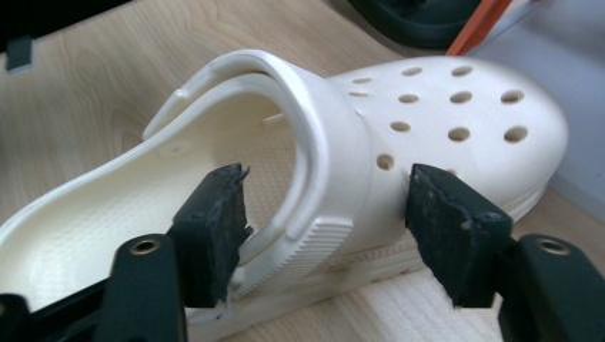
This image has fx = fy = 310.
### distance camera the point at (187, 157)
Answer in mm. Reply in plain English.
The range from the camera to the point at (187, 157) is 132 mm.

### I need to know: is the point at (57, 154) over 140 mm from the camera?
Yes.

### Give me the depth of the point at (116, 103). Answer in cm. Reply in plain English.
The camera sees the point at (116, 103) at a depth of 24.0 cm.

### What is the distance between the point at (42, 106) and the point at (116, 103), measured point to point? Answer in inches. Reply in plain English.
A string stretched from the point at (42, 106) to the point at (116, 103) would measure 2.5 in.

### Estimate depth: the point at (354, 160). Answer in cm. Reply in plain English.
From the viewpoint of this photo, the point at (354, 160) is 8.0 cm away.

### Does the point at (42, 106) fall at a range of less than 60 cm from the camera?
Yes.

